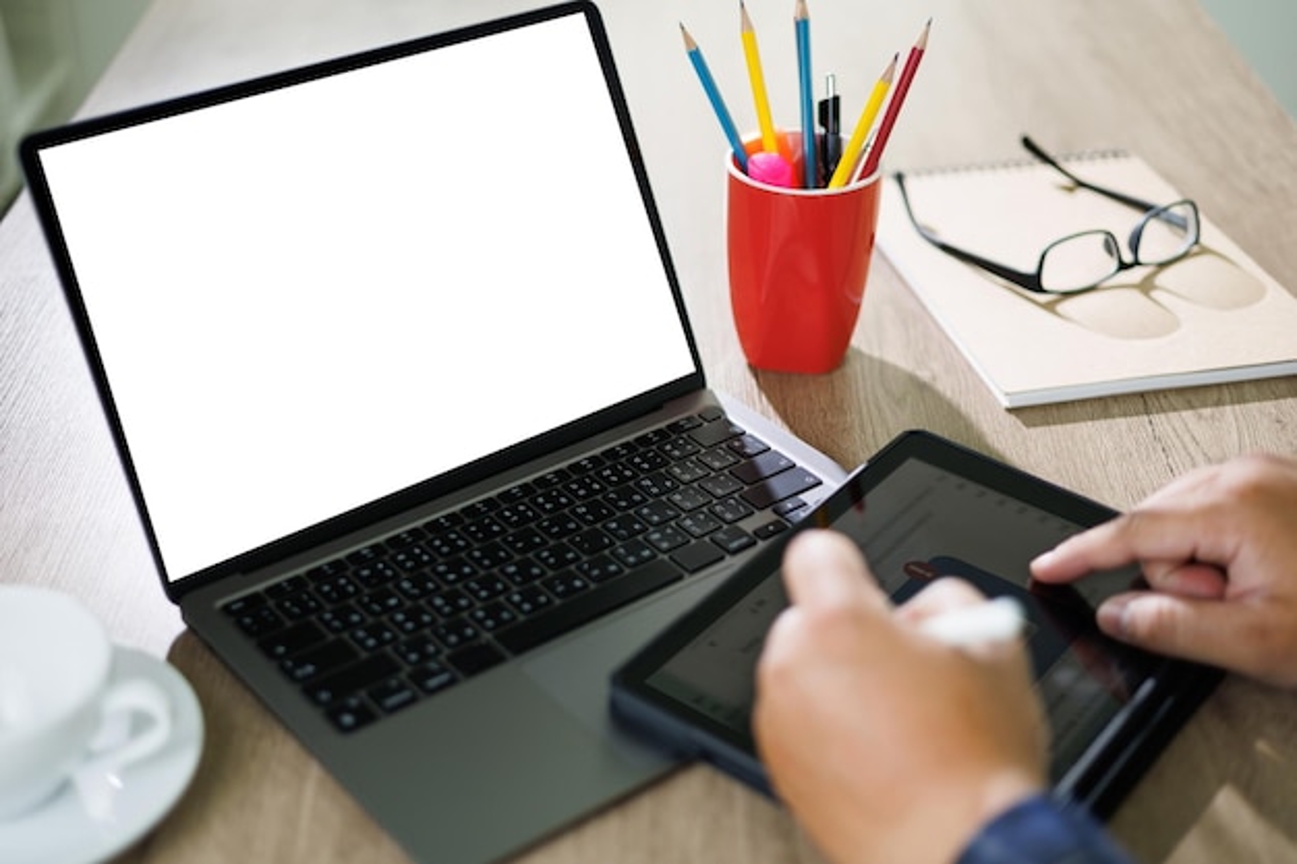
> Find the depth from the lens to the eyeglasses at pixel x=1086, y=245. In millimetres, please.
I'd estimate 1172 mm.
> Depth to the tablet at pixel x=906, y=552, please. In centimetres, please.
Roughly 88.4 cm.
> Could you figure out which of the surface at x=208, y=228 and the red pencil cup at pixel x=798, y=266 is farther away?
The farther one is the red pencil cup at pixel x=798, y=266.
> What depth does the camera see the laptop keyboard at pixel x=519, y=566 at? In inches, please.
About 35.1 in from the camera.
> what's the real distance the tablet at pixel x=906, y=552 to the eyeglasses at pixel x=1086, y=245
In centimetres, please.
I'd say 35.4 cm.
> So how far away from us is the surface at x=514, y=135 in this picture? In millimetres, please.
I'd estimate 965 mm.
